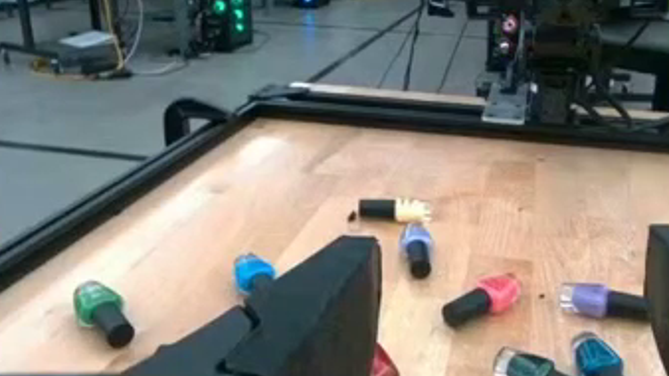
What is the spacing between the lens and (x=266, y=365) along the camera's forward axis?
0.064m

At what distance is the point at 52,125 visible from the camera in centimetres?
348.9

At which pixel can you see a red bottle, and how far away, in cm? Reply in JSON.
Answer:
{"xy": [485, 297], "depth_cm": 41.2}

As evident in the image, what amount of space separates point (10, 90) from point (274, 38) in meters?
1.803

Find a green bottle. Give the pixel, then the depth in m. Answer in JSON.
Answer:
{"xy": [103, 307], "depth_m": 0.420}

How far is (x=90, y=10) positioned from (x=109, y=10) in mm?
241

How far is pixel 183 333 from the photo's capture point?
1.369 feet

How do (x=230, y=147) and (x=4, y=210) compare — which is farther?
(x=4, y=210)

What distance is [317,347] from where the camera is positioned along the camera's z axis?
7.4 cm

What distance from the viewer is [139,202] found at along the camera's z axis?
0.593m

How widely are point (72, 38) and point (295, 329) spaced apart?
487.3 centimetres

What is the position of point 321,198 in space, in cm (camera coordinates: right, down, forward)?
(-0.9, 0.9, 59.2)

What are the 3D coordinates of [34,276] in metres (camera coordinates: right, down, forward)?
(-0.201, 0.059, 0.487)

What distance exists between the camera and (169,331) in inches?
16.54

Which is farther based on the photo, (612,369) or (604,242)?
(604,242)

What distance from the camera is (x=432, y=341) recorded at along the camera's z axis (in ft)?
1.297

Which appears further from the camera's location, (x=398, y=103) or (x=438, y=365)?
(x=398, y=103)

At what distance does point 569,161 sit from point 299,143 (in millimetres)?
296

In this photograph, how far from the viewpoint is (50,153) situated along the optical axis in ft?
10.312
